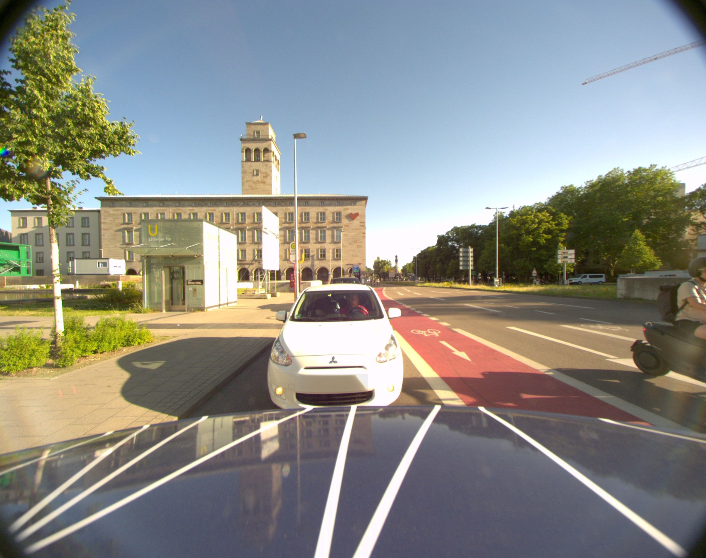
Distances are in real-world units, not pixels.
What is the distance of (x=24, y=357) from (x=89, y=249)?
79.3 metres

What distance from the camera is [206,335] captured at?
711cm

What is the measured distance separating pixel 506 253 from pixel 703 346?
5722 centimetres

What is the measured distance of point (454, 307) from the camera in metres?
13.1

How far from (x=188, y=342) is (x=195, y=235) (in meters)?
6.70

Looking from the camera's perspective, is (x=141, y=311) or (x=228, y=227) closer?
(x=141, y=311)

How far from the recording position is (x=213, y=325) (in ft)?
27.9

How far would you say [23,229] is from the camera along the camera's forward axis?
57982 millimetres

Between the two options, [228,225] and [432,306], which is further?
[228,225]

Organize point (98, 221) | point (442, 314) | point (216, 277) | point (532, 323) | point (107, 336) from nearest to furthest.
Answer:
point (107, 336) < point (532, 323) < point (442, 314) < point (216, 277) < point (98, 221)

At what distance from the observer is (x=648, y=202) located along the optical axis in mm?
52134

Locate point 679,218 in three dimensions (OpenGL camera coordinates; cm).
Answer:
(6279, 1209, -4787)

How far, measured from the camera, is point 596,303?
1276cm

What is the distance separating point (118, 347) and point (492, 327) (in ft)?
32.4

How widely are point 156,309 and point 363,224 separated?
48181 millimetres

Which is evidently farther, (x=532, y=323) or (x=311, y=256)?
(x=311, y=256)

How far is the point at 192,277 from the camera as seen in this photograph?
11.4m

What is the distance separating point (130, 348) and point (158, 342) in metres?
1.08

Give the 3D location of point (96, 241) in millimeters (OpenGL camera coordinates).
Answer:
(-60822, 9411, -58362)

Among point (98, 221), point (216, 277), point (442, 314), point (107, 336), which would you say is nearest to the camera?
point (107, 336)

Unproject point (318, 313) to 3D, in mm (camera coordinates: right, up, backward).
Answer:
(-678, -598, -4724)

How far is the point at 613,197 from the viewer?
57465 millimetres

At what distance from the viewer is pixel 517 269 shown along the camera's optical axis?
55.0m
